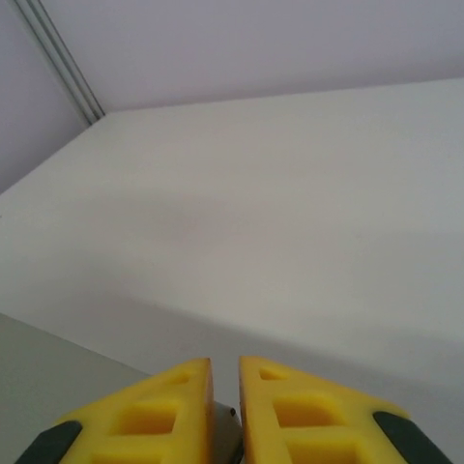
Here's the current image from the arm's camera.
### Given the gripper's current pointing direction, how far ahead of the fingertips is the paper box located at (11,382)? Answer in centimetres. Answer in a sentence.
For the fingertips to be even with the paper box located at (11,382), the arm must advance 2.5 centimetres.

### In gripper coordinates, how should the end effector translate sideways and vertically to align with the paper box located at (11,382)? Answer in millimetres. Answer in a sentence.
To line the gripper up with the paper box located at (11,382) in its own frame, it should move 72 millimetres to the left and 31 millimetres down.

